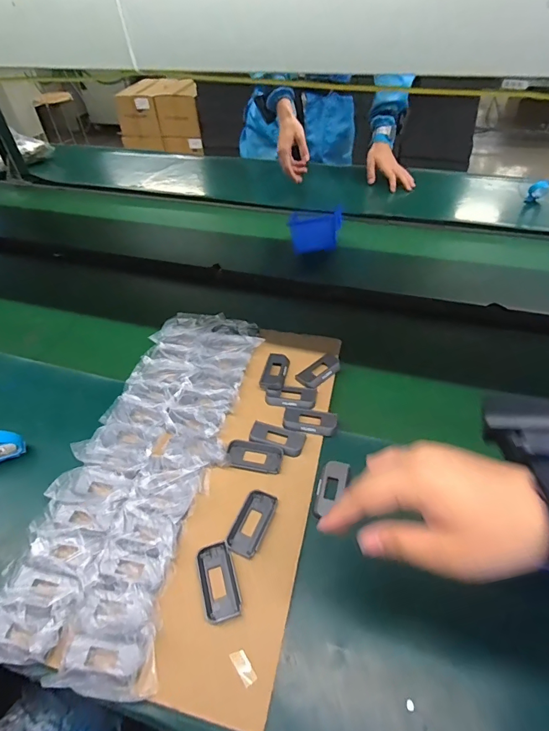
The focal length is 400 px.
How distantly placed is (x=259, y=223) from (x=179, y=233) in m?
0.218

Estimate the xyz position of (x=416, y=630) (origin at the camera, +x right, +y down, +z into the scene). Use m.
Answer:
(0.143, 0.268, 0.406)

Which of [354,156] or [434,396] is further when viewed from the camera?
[354,156]

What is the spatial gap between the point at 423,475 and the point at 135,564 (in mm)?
344

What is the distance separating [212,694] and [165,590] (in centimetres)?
10.3

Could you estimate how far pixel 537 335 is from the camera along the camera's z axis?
26.61 inches

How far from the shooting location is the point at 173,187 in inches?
51.28

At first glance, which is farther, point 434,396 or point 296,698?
point 434,396

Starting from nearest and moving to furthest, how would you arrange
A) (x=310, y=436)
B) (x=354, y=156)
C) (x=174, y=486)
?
(x=174, y=486)
(x=310, y=436)
(x=354, y=156)

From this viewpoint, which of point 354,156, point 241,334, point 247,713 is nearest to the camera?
point 247,713

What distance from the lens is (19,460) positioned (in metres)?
0.564

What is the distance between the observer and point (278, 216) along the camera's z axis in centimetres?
104.2

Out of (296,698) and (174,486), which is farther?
(174,486)

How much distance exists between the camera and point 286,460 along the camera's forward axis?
53.0 cm

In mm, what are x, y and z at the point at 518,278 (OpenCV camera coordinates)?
(508, -180, 834)

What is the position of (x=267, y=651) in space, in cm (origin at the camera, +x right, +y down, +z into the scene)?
(-0.7, 27.9, 39.1)

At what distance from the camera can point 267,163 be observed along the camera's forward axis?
4.435 feet

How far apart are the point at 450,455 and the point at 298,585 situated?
0.262m

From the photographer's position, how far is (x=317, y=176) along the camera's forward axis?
142.1cm

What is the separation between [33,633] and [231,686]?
20.6 centimetres

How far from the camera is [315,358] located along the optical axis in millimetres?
646

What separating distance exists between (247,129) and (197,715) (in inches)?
57.06

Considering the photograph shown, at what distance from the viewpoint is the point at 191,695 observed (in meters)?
0.370
